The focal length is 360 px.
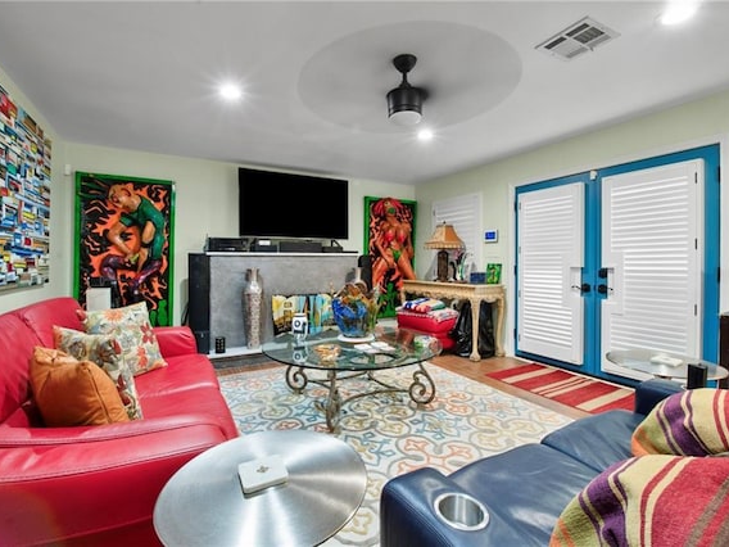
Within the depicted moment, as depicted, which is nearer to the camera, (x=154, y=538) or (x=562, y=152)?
(x=154, y=538)

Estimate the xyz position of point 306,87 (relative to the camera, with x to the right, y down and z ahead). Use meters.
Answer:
(-0.42, -1.32, 2.52)

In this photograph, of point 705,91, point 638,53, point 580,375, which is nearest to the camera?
point 638,53

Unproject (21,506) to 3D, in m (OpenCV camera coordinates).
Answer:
(-0.83, 0.56, 0.83)

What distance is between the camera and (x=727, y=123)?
8.78ft

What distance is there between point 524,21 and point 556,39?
282 mm

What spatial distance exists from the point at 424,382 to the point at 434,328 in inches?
40.8

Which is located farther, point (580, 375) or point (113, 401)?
point (580, 375)

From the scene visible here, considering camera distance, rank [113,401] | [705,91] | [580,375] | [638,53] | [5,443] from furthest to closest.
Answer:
[580,375] → [705,91] → [638,53] → [113,401] → [5,443]

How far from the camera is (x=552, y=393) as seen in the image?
10.2 feet

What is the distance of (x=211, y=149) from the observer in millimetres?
3835

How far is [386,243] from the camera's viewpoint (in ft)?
18.1

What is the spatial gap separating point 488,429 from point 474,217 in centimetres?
299

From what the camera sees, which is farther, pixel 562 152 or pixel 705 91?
pixel 562 152

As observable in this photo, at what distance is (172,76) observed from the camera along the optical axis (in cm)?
232

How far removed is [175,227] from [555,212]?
13.8 ft

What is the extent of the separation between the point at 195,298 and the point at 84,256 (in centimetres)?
116

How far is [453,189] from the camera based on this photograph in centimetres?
506

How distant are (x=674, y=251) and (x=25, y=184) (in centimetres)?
490

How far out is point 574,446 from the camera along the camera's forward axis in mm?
1387

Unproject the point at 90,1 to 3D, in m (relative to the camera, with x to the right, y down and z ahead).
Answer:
(-1.30, -1.29, 1.65)

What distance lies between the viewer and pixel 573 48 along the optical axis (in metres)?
2.08

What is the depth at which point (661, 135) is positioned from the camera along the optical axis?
3015mm
